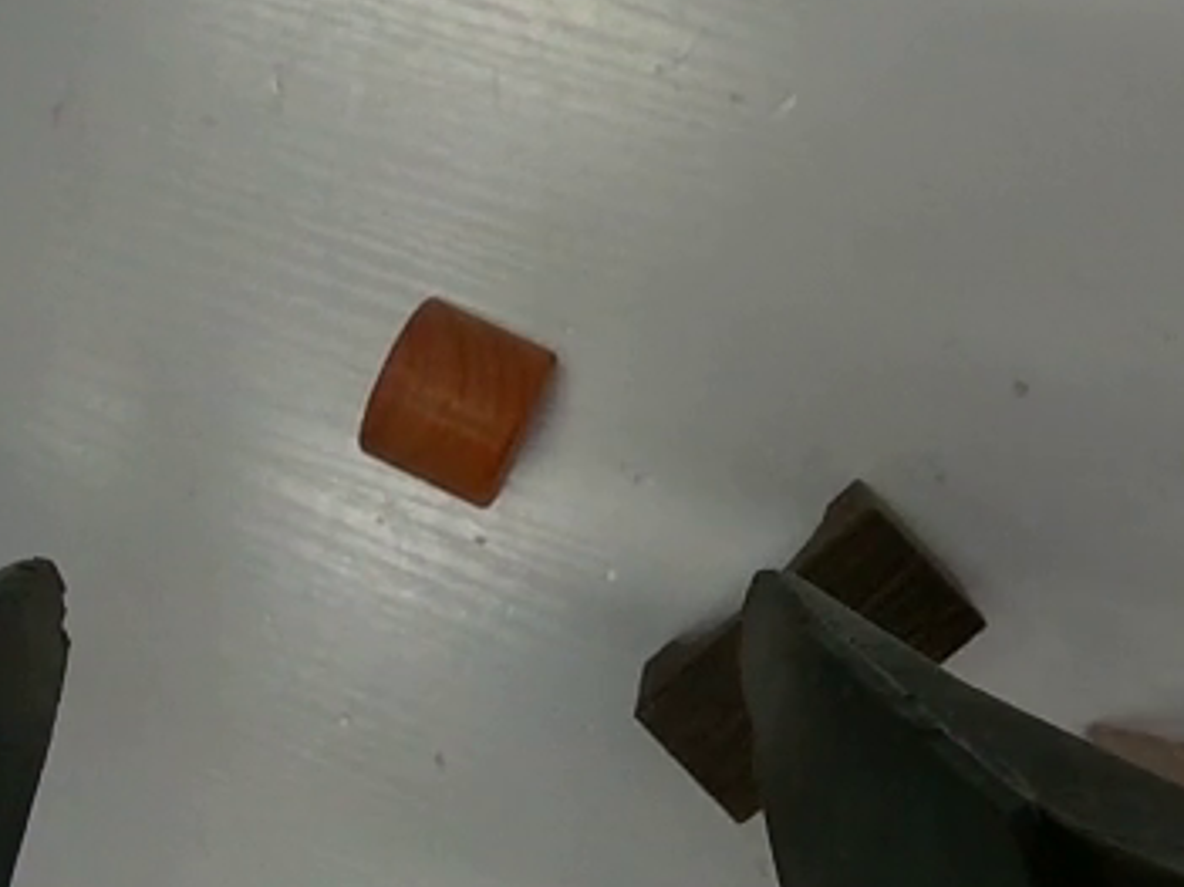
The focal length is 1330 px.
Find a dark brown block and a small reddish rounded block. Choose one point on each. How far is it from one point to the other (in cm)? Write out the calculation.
Dark brown block: at (865, 561), depth ≈ 23.8 cm
Small reddish rounded block: at (460, 392), depth ≈ 26.2 cm
Difference across the image ≈ 7.9 cm
Depth difference = 26.2 - 23.8 = 2.4 cm
Straight-line distance = sqrt(difference across the image^2 + depth difference^2) = sqrt(7.9^2 + 2.4^2) = 8.3 cm
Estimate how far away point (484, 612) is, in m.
0.284
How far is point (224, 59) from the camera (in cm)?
27.8
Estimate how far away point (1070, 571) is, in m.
0.259
